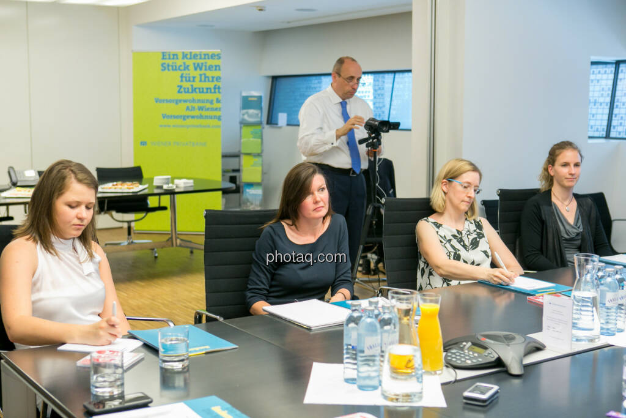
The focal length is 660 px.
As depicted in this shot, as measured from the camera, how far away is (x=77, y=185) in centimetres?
227

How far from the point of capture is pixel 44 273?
225cm

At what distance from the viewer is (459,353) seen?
1.84 metres

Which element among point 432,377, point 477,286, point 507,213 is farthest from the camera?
point 507,213

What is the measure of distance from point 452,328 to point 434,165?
281cm

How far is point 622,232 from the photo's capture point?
545 cm

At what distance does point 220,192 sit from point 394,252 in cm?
532

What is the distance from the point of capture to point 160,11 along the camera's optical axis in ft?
26.8

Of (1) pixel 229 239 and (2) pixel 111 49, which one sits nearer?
(1) pixel 229 239

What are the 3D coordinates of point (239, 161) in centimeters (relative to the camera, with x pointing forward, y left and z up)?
(966, 107, 69)

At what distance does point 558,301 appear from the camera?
200cm

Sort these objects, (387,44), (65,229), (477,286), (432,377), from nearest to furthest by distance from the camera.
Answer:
(432,377) < (65,229) < (477,286) < (387,44)

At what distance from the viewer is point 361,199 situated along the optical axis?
484cm

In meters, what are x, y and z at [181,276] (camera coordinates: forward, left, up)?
(6.33, 1.25, -0.64)

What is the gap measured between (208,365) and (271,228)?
3.65ft

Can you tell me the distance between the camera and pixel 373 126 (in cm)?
462

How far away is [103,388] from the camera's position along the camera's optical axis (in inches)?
61.8

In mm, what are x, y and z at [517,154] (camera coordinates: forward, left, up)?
(4812, -1480, 394)

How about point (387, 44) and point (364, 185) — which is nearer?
point (364, 185)

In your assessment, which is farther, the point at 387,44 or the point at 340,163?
the point at 387,44

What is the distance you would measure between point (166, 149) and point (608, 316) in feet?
22.6

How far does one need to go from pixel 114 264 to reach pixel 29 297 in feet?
15.9

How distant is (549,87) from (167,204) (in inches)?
203
